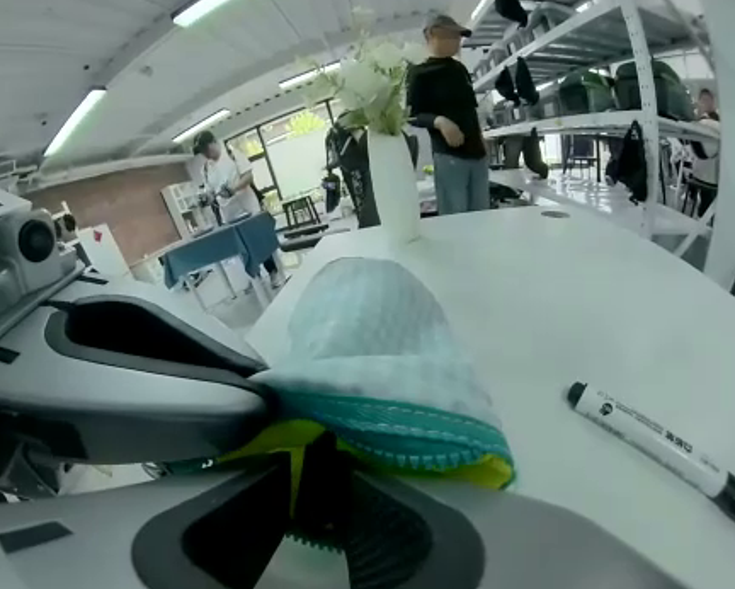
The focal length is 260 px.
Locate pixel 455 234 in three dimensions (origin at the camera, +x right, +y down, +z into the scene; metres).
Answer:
(0.155, -0.107, 0.458)

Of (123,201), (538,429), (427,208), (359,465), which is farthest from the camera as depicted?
(123,201)

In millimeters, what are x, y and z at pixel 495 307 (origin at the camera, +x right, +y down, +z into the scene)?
(122, 10, 241)

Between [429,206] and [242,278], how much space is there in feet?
7.079

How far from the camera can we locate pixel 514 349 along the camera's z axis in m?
0.186

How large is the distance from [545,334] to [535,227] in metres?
0.317

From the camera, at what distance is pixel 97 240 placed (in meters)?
2.367

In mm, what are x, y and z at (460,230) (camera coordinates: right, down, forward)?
(171, -118, 475)

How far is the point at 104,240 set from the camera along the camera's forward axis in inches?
97.52

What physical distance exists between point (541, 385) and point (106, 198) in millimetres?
5573

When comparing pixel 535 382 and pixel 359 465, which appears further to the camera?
pixel 535 382

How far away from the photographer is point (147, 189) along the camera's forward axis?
3.759 meters

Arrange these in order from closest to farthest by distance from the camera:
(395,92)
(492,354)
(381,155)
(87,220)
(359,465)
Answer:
(359,465)
(492,354)
(395,92)
(381,155)
(87,220)

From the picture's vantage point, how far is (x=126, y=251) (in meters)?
3.258

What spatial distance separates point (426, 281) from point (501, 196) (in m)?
3.058

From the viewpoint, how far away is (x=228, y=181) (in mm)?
2050

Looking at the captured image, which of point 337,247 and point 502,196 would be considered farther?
point 502,196

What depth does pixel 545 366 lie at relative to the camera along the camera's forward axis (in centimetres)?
16.5

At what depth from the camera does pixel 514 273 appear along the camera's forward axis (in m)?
0.295

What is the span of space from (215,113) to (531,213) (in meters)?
4.689

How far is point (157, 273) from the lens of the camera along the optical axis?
3.499 meters

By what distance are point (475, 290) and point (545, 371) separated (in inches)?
5.00

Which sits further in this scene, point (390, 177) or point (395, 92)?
point (390, 177)
